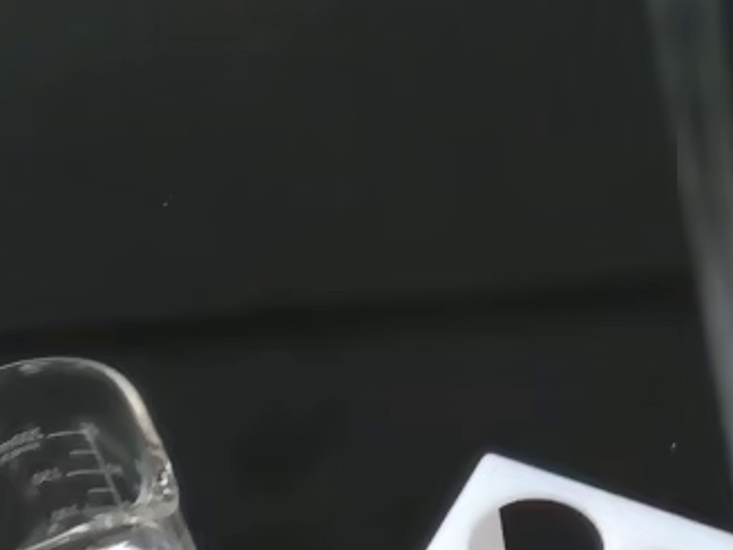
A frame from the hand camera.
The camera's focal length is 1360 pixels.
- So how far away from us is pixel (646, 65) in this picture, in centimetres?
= 58.7
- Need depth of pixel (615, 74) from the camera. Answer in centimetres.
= 58.6
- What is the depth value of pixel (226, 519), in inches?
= 17.3
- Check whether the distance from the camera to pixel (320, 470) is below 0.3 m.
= no
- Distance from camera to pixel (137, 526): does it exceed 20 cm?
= yes
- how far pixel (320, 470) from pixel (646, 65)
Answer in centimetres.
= 24.8
